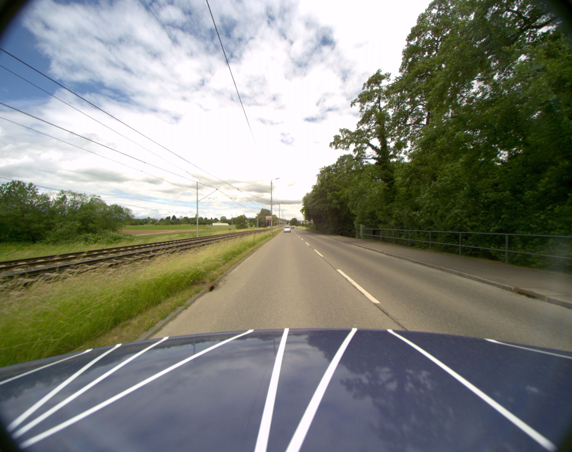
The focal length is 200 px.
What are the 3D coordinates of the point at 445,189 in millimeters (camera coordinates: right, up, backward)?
(9103, 2205, -11554)

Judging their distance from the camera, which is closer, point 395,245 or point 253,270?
point 253,270

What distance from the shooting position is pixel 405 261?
30.7 feet

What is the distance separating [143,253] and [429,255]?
16.8 metres

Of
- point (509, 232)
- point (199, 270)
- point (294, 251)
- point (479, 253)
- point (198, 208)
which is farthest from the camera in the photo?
point (198, 208)

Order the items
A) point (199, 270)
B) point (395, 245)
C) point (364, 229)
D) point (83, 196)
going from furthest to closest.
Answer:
point (83, 196), point (364, 229), point (395, 245), point (199, 270)

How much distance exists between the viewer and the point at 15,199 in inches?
1134

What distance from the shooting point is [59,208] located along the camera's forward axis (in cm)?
3170

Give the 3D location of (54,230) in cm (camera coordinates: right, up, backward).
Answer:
(-3511, -28, -3028)

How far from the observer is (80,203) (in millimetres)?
34594

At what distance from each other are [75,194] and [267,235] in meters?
35.3

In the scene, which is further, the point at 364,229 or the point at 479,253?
the point at 364,229

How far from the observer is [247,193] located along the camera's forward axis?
31.1 metres

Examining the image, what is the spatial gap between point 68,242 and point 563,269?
4803cm

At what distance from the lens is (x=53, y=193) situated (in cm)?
3249

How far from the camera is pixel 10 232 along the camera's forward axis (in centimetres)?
2978

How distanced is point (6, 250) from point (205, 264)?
40.6m

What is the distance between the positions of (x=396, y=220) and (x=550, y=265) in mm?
9048

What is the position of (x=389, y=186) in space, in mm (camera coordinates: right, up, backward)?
(9302, 3777, -18241)

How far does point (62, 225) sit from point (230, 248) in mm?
37212

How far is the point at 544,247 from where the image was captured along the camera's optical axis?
6496 millimetres

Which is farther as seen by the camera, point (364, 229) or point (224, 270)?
point (364, 229)

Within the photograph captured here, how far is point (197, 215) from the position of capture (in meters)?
30.9
